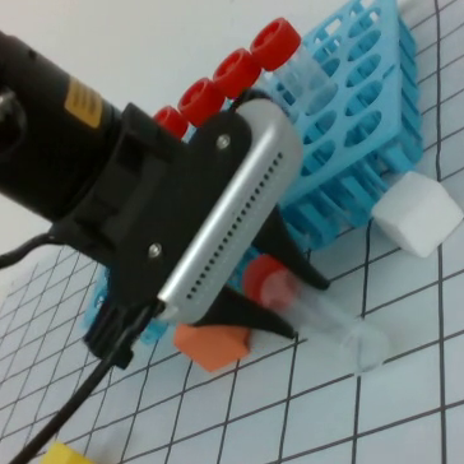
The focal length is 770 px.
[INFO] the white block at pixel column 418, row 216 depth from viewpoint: 39 centimeters
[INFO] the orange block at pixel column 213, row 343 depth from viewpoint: 45 centimeters
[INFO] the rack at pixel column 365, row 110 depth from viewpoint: 44 centimeters
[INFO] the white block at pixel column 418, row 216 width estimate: 4 centimeters
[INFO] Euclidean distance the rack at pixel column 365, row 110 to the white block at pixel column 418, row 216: 8 centimeters
